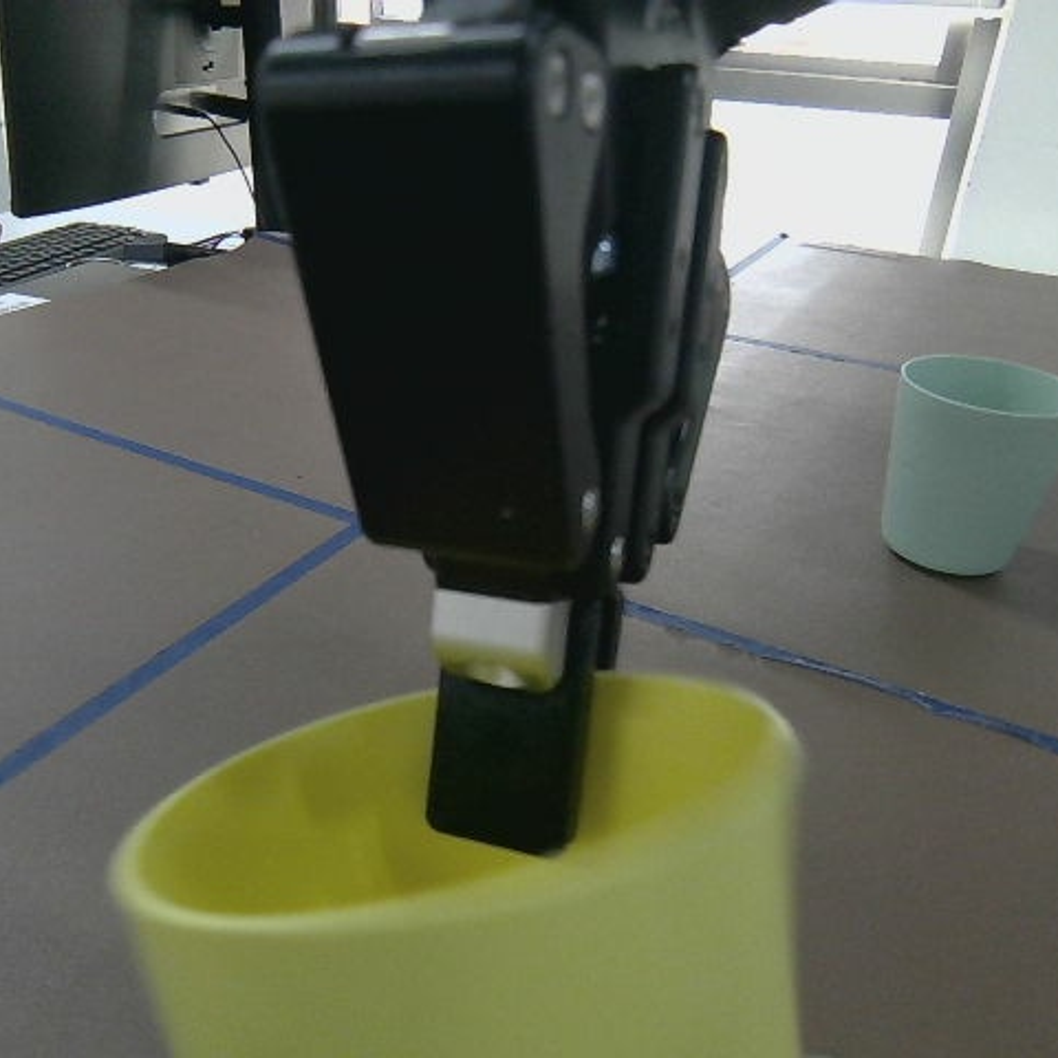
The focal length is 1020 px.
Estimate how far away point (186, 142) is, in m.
1.01
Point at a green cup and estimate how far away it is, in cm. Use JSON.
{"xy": [981, 428], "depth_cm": 42.2}
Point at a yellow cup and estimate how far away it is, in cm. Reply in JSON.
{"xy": [311, 924], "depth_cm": 9.6}
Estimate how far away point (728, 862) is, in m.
0.10
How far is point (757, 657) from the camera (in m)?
0.40
